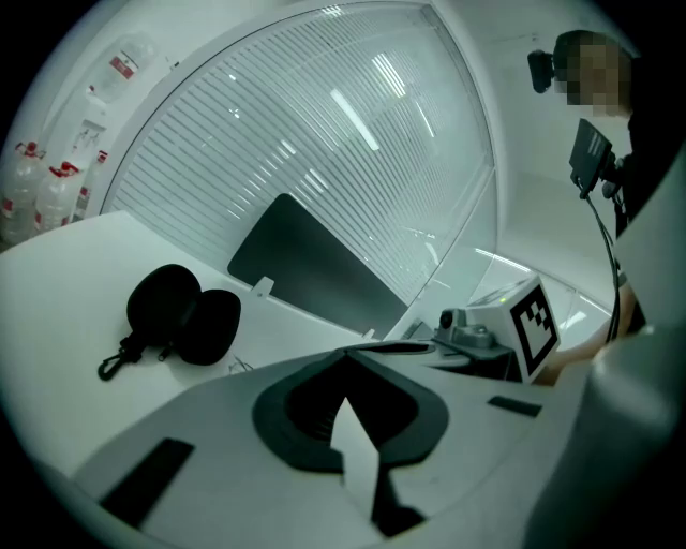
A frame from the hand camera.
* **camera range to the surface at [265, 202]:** 35.0 cm
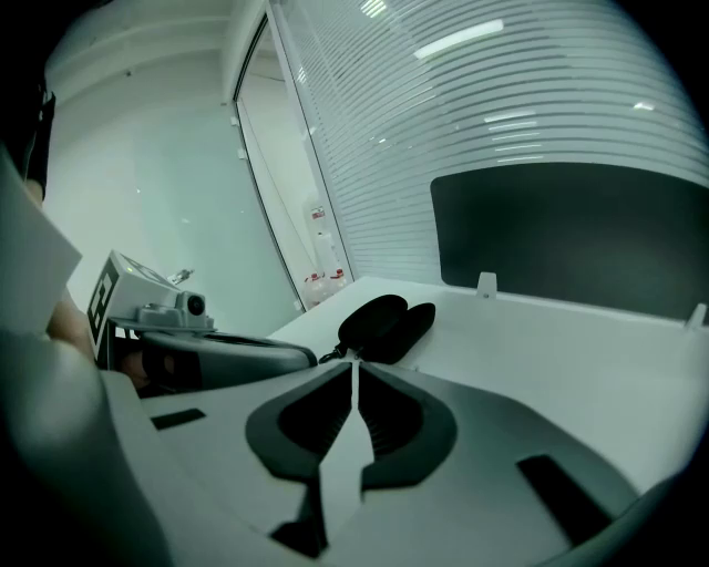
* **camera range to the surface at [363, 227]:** 51.5 cm
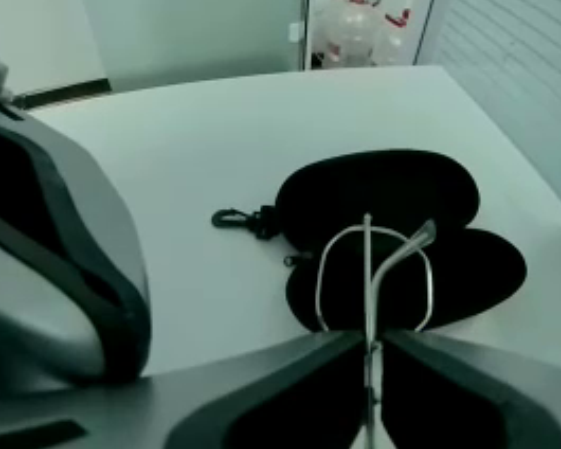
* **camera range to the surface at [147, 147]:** 30.7 cm
